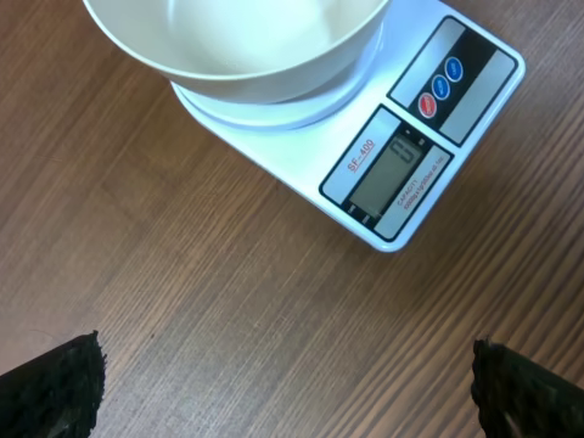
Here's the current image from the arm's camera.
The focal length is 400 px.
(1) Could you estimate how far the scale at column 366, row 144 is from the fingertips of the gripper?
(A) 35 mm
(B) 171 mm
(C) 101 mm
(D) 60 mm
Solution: B
